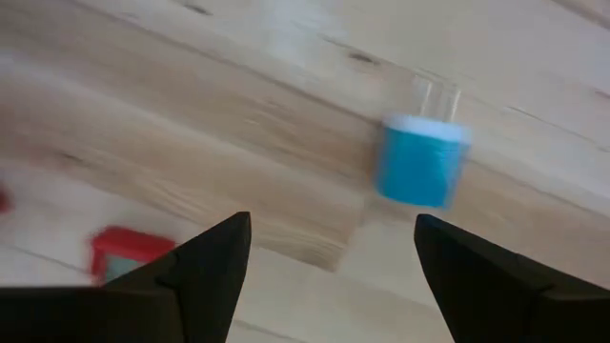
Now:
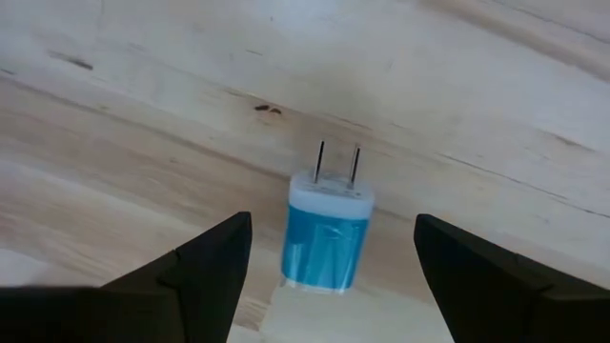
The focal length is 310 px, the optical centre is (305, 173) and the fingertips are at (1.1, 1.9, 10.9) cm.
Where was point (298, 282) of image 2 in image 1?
[398, 201]
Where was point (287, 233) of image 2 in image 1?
[386, 161]
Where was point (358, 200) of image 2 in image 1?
[452, 127]
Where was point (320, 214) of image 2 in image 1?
[423, 135]
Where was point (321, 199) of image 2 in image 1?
[423, 124]
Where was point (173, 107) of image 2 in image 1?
[279, 52]
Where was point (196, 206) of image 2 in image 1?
[291, 147]
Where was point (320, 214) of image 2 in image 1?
[422, 135]
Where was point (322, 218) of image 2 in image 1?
[424, 139]
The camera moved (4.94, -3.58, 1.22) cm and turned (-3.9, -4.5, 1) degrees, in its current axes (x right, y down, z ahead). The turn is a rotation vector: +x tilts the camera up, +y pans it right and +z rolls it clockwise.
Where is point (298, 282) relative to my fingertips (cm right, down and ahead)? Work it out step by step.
Match in image 1: (398, 201)
Lens distortion: small
Corrected for the turn = (398, 201) rotated by (3.9, 4.5, -1) degrees = (425, 178)
Disparity in x = 425 − 298 = 127 px
Pixels from centre = 425 − 305 = 120 px
Depth = (focal length × move right − pixels from centre × move ahead) / disparity = (310 × 4.94 − 120 × 1.22) / 127 = (1531.4 − 146.4) / 127 = 1385 / 127 = 10.9 cm
Right of the camera = (x − centre x) × depth / focal length = (298 − 305) × 10.9 / 310 = -0.2 cm
Down from the camera = (y − centre y) × depth / focal length = (282 − 173) × 10.9 / 310 = 3.8 cm
Offset = (right, down, depth) − fingertips = (-0.2, 3.8, 10.9) − (1.1, 1.9, 10.9) = (-1.3, 1.9, 0.0) cm
Between the fingers? no
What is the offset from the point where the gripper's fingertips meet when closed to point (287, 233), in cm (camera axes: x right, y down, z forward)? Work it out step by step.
Match in image 1: (386, 161)
Lens distortion: small
Corrected for the turn = (386, 161) rotated by (3.9, 4.5, -1) degrees = (413, 138)
Disparity in x = 413 − 287 = 126 px
Pixels from centre = 413 − 305 = 108 px
Depth = (focal length × move right − pixels from centre × move ahead) / disparity = (310 × 4.94 − 108 × 1.22) / 126 = (1531.4 − 131.76) / 126 = 1399.64 / 126 = 11.1 cm
Right of the camera = (x − centre x) × depth / focal length = (287 − 305) × 11.1 / 310 = -0.6 cm
Down from the camera = (y − centre y) × depth / focal length = (233 − 173) × 11.1 / 310 = 2.1 cm
Offset = (right, down, depth) − fingertips = (-0.6, 2.1, 11.1) − (1.1, 1.9, 10.9) = (-1.7, 0.2, 0.2) cm
Between the fingers? yes
